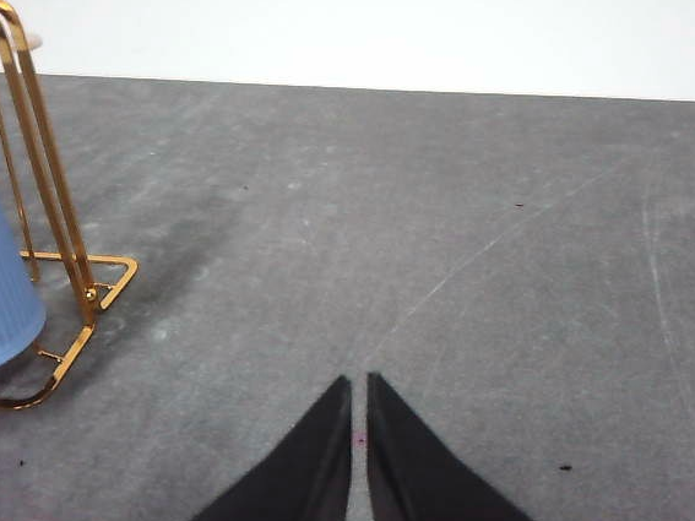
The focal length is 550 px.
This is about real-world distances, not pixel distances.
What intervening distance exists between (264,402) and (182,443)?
0.04 metres

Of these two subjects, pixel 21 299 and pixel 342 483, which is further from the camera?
pixel 21 299

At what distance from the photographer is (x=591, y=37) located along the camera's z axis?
0.63 meters

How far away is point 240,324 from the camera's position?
322mm

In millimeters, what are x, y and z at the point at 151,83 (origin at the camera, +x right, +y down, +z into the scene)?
(-250, -226, 714)

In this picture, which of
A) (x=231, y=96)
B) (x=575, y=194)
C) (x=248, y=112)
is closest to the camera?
(x=575, y=194)

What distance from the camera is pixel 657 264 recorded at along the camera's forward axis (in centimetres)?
36.8

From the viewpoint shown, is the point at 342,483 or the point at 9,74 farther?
the point at 9,74

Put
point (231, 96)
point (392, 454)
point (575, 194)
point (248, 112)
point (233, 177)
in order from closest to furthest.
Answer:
1. point (392, 454)
2. point (575, 194)
3. point (233, 177)
4. point (248, 112)
5. point (231, 96)

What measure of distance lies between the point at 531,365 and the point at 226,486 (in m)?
0.16

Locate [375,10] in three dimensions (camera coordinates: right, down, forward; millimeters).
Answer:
(33, -294, 651)

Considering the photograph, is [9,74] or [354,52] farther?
[354,52]

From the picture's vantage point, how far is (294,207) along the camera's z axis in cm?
44.0

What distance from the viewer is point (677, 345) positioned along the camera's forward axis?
30.3 centimetres

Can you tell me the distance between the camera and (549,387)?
0.28 meters

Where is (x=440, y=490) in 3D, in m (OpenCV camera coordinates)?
(0.013, 0.032, 0.076)

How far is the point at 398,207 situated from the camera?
43.8 centimetres

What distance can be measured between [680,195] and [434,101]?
11.82 inches

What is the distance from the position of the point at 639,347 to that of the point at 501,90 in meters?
0.46

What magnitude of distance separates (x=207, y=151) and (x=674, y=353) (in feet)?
1.38

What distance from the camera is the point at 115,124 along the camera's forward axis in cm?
59.0

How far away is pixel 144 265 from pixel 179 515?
19.1cm

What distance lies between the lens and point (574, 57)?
64.7 centimetres
